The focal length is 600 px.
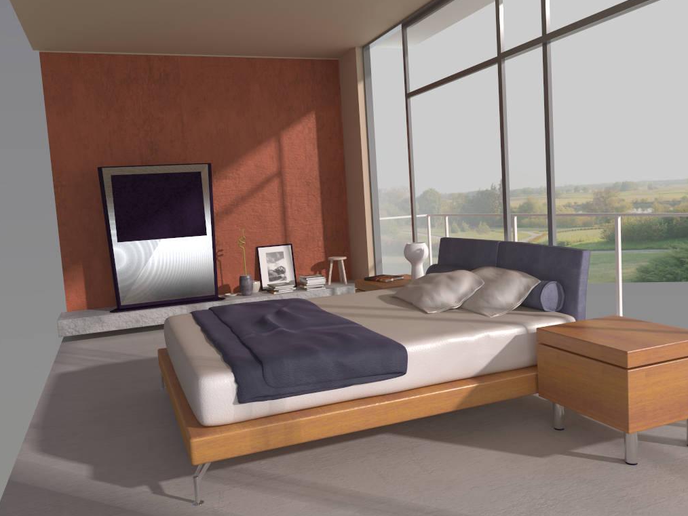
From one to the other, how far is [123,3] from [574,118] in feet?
65.7

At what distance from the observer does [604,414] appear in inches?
114

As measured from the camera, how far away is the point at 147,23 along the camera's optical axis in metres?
5.85

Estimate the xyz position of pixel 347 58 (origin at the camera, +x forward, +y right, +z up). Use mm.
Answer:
(7496, 46, 2486)

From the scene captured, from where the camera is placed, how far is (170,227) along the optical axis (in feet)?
22.1

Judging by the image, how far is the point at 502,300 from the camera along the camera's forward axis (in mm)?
3754

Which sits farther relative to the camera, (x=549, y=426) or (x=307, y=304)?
(x=307, y=304)

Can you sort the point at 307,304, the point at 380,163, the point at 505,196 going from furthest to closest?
1. the point at 380,163
2. the point at 505,196
3. the point at 307,304

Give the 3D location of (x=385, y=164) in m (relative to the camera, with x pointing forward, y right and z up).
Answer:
(24.52, 1.70, 3.82)

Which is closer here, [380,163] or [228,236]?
[228,236]

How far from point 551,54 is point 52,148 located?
65.4 ft

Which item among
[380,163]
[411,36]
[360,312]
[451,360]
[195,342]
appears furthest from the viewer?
[380,163]

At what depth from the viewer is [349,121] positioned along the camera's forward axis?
7644mm

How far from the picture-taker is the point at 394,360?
10.0 ft

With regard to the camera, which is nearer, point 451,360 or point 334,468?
point 334,468

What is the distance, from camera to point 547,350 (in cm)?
323

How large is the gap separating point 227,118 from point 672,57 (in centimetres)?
1944

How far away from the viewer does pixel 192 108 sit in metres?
7.16

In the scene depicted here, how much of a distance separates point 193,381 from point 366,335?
3.08 feet

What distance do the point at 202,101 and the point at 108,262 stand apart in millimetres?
2195

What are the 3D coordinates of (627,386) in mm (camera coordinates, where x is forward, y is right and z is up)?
(2738, 1288, -583)

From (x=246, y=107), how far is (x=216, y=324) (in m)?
4.20

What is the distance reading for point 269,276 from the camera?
7.55 metres
